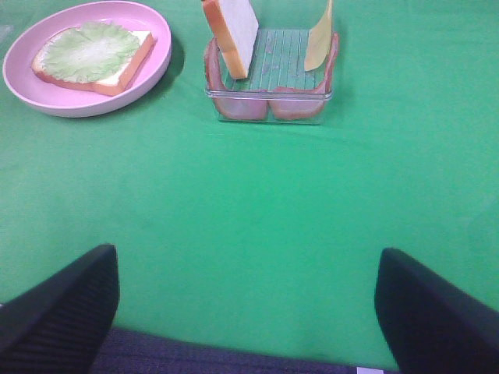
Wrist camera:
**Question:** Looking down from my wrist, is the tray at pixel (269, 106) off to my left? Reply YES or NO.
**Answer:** NO

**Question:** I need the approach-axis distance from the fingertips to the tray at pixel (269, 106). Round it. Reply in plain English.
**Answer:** The forward distance from the fingertips along the gripper's pointing direction to the tray at pixel (269, 106) is 32 centimeters.

